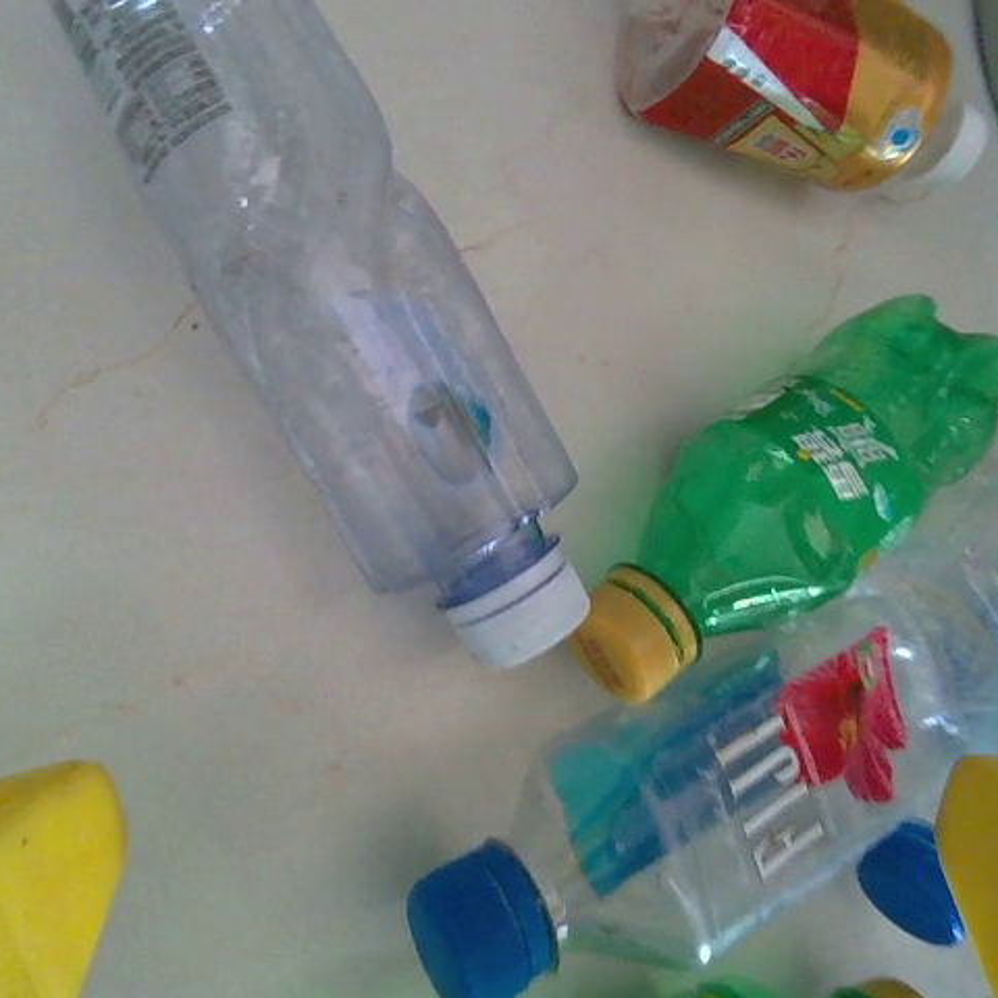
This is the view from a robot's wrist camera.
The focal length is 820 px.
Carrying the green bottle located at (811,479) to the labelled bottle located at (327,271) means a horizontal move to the left in the frame.
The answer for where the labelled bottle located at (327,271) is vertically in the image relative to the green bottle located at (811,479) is up.
